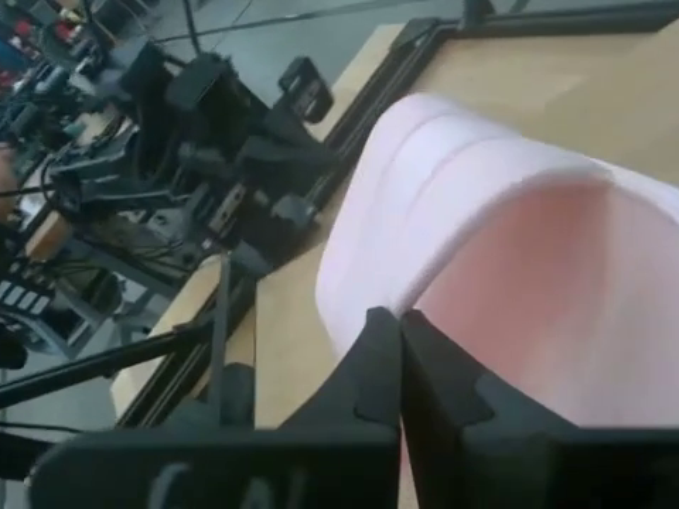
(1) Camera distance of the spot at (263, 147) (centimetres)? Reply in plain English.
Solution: Approximately 37.7 cm.
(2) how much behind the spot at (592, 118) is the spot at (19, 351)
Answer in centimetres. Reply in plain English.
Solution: Roughly 168.7 cm.
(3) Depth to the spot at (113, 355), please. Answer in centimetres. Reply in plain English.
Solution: The spot at (113, 355) sits about 53.6 cm away.
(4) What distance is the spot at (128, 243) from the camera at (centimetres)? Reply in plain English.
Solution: I'd say 187.9 cm.
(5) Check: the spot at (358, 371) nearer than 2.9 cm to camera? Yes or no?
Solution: No
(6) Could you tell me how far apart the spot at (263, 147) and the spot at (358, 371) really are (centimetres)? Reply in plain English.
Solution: About 32.9 cm.
